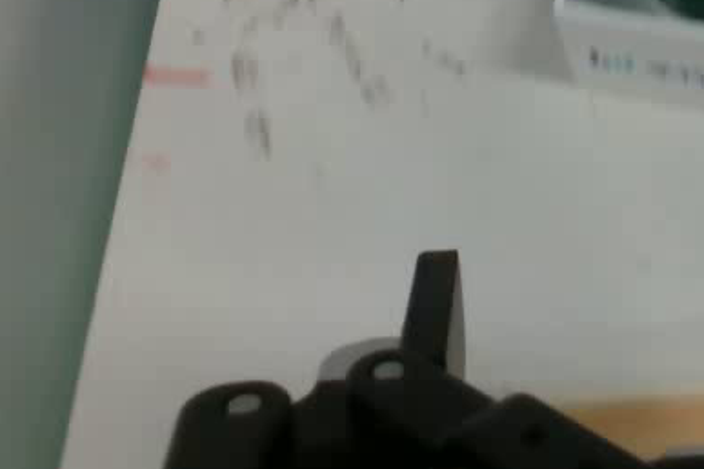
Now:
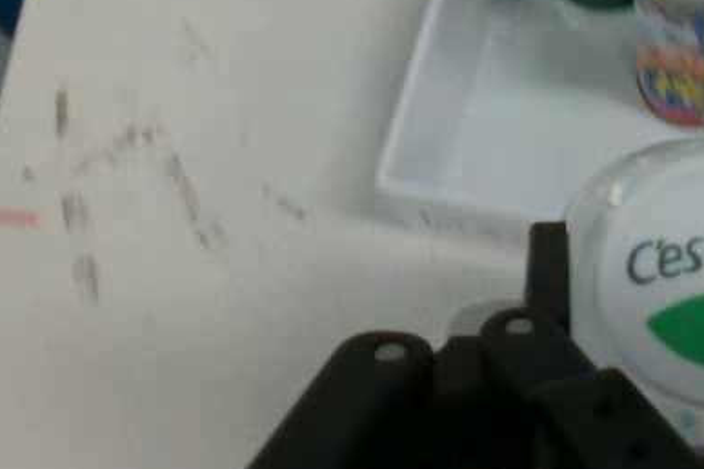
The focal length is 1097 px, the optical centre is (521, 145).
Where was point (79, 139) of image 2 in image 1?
[245, 0]
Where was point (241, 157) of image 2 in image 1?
[400, 15]
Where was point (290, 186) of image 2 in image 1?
[449, 41]
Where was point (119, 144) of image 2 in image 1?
[283, 4]
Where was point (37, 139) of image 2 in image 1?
[204, 3]
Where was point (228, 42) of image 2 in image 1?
out of view
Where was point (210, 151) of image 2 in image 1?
[370, 11]
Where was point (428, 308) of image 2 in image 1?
[589, 154]
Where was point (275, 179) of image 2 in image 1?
[435, 35]
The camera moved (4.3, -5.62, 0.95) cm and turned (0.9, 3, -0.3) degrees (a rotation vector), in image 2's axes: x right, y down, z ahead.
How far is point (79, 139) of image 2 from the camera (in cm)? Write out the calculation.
Same point in image 1: (245, 0)
Lens distortion: small
Without the rotation = (245, 0) rotated by (-0.9, -3, 0.3) degrees = (184, 14)
Parallax in y = 14 - 139 = -125 px
Pixels from centre = 14 - 145 = -131 px
Depth = (focal length * move down - pixels from centre * move ahead) / parallax = (1097 * (-5.62) - (-131) * 0.95) / (-125) = (-6165.14 - (-124.45)) / (-125) = -6040.69 / (-125) = 48.3 cm
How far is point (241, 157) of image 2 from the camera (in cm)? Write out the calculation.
Same point in image 1: (400, 15)
Lens distortion: small
Without the rotation = (400, 15) rotated by (-0.9, -3, 0.3) degrees = (342, 31)
Parallax in y = 31 - 157 = -126 px
Pixels from centre = 31 - 145 = -114 px
Depth = (focal length * move down - pixels from centre * move ahead) / parallax = (1097 * (-5.62) - (-114) * 0.95) / (-126) = (-6165.14 - (-108.3)) / (-126) = -6056.84 / (-126) = 48.1 cm
